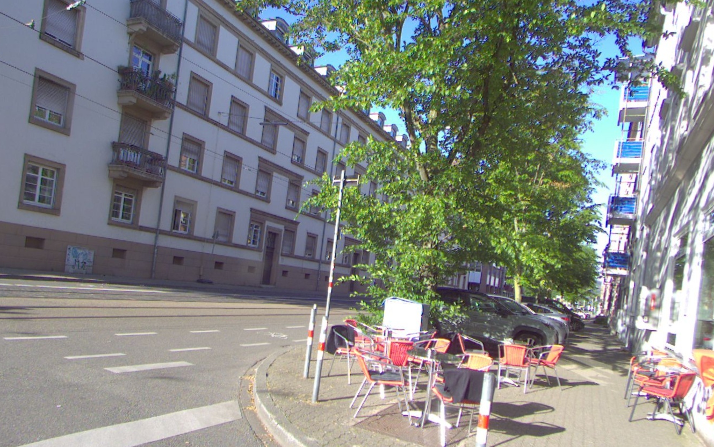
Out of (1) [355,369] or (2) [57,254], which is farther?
(2) [57,254]

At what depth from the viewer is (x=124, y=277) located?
24.2m

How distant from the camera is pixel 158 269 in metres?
26.2

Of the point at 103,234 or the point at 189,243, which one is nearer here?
the point at 103,234

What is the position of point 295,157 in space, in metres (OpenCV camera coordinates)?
(-4.46, -4.52, 38.34)

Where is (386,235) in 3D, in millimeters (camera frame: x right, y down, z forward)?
(591, 241, 11101)

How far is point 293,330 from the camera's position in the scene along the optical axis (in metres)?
14.0

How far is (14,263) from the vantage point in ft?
63.3

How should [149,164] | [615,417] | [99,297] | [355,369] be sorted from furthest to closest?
[149,164] → [99,297] → [355,369] → [615,417]

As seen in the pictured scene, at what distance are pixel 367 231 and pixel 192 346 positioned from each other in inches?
160

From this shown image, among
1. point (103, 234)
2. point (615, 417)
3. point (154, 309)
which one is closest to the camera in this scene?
point (615, 417)

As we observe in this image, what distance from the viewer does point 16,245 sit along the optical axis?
19374mm

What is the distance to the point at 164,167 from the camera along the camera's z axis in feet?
84.9

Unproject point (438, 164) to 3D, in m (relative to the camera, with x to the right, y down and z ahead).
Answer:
(1.51, -1.07, 10.34)

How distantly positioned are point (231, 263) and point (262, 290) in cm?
262

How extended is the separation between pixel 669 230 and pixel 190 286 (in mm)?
20145

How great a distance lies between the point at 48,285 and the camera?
1693 cm

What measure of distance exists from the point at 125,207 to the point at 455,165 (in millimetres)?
19277

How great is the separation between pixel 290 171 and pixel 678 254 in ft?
92.7

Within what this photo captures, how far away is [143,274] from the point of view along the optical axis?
25.3 metres

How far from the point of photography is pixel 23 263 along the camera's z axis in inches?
772

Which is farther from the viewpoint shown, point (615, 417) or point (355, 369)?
point (355, 369)

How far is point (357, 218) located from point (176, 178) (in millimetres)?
19238
